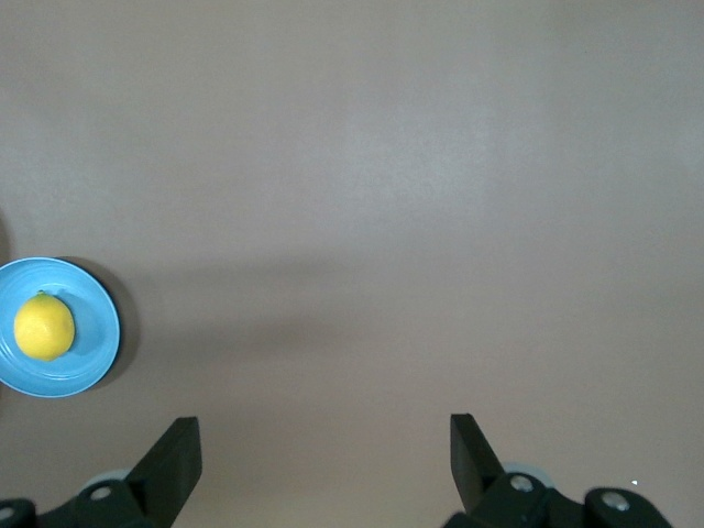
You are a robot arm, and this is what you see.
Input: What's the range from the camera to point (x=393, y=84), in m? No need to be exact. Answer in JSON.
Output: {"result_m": 0.57}
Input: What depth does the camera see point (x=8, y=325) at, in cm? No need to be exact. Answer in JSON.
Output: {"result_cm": 59}
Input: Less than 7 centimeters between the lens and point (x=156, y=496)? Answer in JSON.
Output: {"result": false}
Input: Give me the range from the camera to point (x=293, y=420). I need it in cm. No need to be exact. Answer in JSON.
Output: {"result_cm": 63}
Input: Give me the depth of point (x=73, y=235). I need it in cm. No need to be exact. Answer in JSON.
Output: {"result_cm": 59}
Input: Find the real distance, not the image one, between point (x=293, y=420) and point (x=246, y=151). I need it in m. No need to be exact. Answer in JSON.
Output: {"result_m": 0.39}
